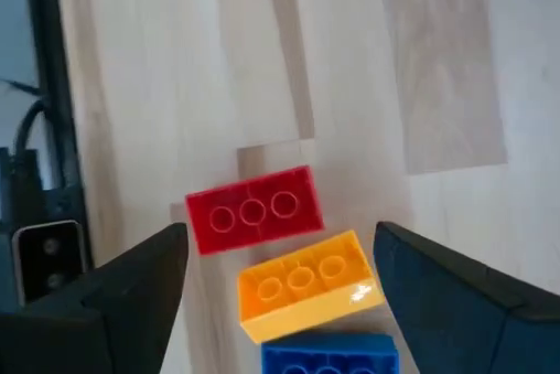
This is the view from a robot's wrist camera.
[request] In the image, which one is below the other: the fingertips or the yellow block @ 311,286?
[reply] the yellow block @ 311,286
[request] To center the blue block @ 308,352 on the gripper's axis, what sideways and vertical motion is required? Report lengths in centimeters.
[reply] 1.8 cm right, then 8.2 cm down
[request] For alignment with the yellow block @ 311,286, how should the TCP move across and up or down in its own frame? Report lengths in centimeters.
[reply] 1.9 cm right, then 5.1 cm down
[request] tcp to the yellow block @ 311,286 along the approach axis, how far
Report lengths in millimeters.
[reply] 44 mm
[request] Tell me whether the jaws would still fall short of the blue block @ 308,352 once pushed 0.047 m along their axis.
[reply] no
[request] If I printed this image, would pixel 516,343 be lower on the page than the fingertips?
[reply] yes
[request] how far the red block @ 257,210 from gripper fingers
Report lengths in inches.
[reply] 2.7 in
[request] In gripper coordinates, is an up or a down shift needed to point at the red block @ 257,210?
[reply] down
